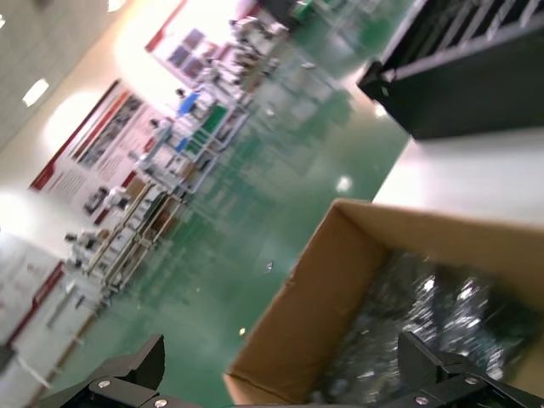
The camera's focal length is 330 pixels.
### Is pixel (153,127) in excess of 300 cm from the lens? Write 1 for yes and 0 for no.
1

